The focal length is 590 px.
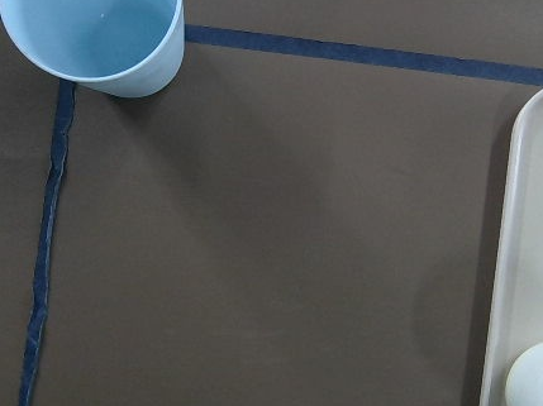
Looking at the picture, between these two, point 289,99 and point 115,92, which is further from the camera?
point 289,99

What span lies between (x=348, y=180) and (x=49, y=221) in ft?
0.544

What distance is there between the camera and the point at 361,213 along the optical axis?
32.8 cm

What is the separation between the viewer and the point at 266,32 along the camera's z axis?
1.088ft

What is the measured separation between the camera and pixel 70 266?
0.324 m

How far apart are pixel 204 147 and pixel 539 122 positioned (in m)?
0.189

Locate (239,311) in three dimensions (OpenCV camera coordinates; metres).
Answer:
(-0.017, 0.060, 0.324)

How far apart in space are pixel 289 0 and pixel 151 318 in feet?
0.633

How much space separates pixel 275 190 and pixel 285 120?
0.039 metres

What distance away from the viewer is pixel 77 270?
1.062ft

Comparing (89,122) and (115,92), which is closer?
(115,92)

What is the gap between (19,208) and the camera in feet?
1.065

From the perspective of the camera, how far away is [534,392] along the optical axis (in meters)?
0.286

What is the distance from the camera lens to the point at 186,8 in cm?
33.2

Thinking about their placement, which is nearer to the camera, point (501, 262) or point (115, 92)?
point (115, 92)

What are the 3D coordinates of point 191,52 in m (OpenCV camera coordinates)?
(-0.044, -0.084, 0.330)

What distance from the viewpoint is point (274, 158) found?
329mm

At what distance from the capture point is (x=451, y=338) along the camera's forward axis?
32.6cm

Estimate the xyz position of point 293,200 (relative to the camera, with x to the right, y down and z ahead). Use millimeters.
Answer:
(12, -1, 328)

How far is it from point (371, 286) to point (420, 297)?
0.028m
